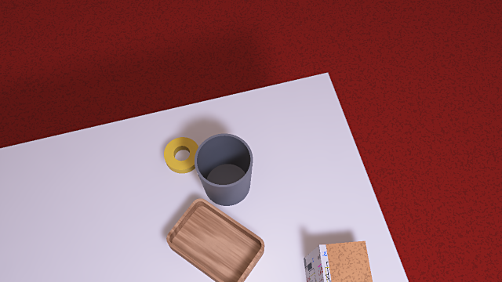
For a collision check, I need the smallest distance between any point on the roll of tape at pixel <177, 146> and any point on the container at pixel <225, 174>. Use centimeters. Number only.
2.5

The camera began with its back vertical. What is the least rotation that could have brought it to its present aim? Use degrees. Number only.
65

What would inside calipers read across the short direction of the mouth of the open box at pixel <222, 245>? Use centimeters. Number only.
9.4

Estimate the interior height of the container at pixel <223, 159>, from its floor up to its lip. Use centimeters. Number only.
11.5

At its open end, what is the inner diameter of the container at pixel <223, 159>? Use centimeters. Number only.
9.3

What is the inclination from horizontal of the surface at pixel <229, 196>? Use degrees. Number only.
87

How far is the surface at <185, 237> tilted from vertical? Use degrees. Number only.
90

